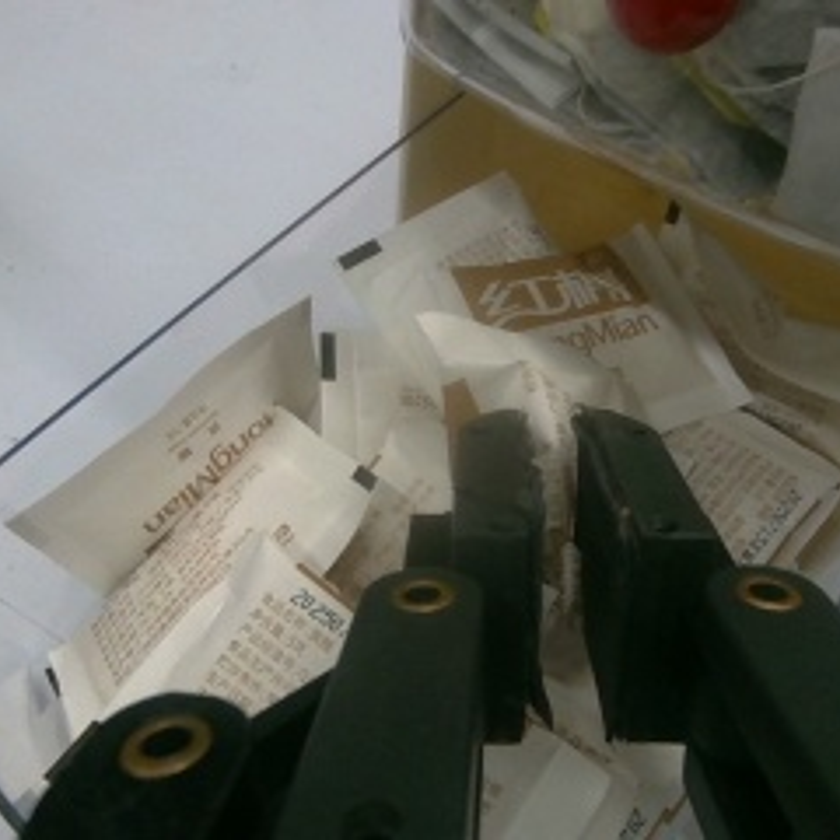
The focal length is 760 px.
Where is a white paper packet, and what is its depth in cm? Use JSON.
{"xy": [110, 512], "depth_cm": 14.2}
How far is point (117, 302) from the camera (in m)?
0.243
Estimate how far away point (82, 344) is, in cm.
23.0
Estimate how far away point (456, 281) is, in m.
0.157
